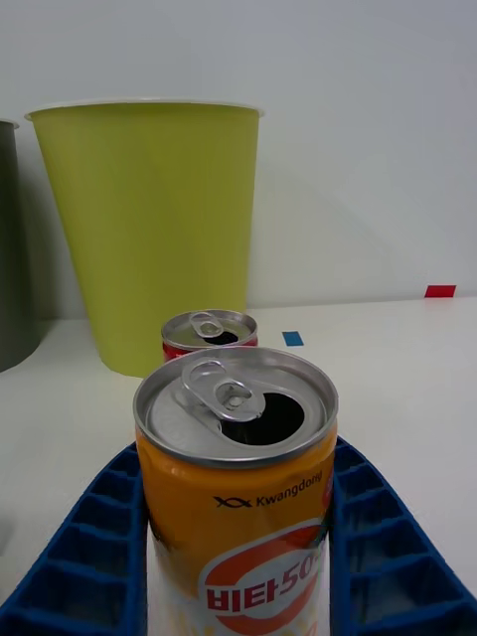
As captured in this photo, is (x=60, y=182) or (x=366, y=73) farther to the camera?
(x=366, y=73)

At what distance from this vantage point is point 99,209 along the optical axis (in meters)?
0.30

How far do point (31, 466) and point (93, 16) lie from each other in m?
0.42

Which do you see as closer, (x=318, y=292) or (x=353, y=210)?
(x=353, y=210)

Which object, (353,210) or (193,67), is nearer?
(193,67)

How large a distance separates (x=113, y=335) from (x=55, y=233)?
190 millimetres

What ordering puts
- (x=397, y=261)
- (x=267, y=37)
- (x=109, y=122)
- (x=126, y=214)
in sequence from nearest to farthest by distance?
(x=109, y=122) < (x=126, y=214) < (x=267, y=37) < (x=397, y=261)

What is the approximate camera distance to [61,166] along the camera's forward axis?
0.979 ft

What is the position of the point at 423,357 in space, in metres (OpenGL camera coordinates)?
(0.190, -0.039, -0.395)

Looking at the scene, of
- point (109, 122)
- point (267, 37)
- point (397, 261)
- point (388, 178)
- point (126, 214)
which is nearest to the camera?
point (109, 122)

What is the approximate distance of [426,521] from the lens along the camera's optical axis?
217 mm

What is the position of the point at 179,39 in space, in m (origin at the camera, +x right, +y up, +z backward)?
(-0.061, 0.293, -0.404)

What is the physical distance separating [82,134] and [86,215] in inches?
2.35

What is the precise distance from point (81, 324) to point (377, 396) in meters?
0.36

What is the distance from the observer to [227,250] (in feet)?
1.13

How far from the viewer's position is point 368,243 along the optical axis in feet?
1.70

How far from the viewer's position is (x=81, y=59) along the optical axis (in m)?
0.40

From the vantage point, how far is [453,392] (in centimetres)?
33.5

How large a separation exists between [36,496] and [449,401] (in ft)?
1.03

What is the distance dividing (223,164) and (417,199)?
1.036ft

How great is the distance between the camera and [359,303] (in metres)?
0.54

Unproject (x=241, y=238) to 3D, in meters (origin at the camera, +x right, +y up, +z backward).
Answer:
(0.004, 0.074, -0.360)

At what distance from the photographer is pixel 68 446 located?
0.919ft
